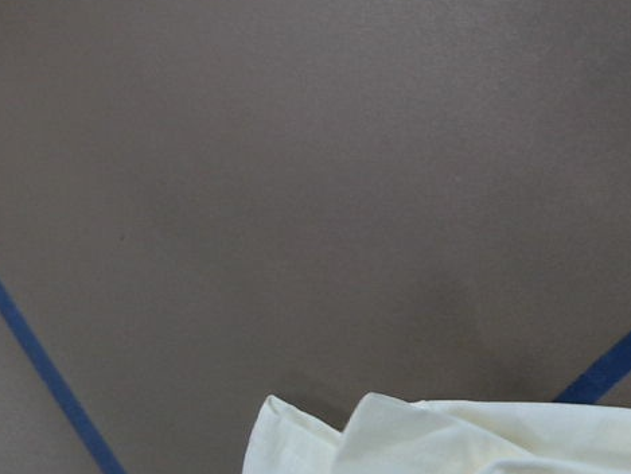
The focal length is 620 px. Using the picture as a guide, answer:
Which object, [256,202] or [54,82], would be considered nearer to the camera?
[256,202]

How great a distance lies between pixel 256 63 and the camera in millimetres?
289

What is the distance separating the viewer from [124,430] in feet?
0.961

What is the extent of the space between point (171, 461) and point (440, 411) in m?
0.128

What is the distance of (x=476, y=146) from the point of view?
0.244m

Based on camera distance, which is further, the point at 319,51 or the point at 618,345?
the point at 319,51

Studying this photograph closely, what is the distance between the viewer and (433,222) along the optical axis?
0.812ft

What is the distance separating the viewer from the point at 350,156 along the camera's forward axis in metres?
0.265

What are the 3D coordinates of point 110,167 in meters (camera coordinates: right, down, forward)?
(-0.101, -0.034, 0.315)

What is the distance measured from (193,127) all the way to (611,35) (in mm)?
185

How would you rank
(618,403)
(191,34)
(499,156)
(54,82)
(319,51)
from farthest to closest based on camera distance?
(54,82) → (191,34) → (319,51) → (499,156) → (618,403)

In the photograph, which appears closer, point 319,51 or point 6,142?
point 319,51

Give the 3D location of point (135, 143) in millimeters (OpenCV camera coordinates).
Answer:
(-88, -46, 311)

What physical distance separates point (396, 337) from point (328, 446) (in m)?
0.051

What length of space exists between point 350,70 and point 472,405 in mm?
148

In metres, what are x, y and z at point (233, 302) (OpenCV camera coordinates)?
(-0.036, 0.029, 0.279)

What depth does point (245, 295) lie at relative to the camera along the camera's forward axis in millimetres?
277

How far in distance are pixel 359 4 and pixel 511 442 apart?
19.0cm

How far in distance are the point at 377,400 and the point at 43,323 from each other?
187 mm

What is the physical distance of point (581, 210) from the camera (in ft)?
0.742

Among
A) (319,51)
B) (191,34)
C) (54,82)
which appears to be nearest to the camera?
(319,51)

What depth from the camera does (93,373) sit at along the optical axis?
0.996 ft

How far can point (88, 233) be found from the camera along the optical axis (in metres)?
0.315
